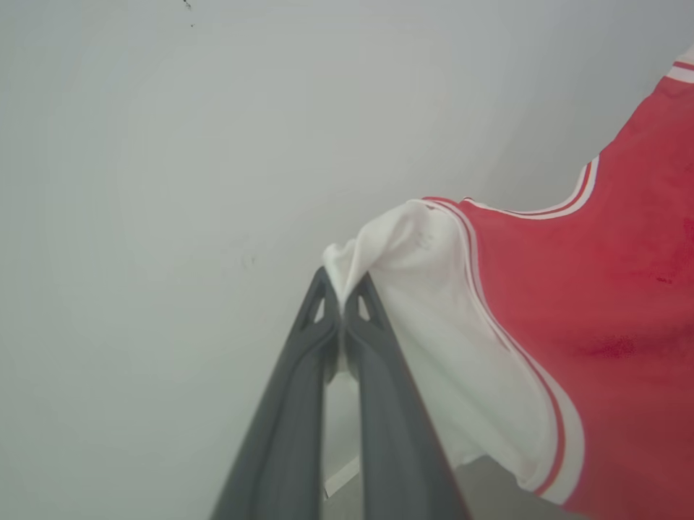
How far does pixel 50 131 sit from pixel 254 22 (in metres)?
0.20

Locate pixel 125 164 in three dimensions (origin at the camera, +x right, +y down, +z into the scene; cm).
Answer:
(-20.2, -8.8, 32.2)

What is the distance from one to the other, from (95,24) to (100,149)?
0.10 metres

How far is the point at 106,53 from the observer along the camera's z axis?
28.9 cm

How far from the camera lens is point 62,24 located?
0.896ft

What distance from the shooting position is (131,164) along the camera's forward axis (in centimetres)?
32.4

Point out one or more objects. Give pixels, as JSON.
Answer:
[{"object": "pale wall", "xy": [114, 217]}]

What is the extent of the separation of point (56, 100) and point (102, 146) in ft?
0.16

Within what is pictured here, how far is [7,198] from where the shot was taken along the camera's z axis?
11.88 inches

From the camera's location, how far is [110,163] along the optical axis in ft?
1.04

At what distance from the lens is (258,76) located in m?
0.33

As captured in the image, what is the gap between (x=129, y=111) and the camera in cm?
30.9

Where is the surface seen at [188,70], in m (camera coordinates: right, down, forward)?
(-0.142, -0.170, 0.312)

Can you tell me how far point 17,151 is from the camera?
291 millimetres

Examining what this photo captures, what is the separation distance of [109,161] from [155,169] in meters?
0.04
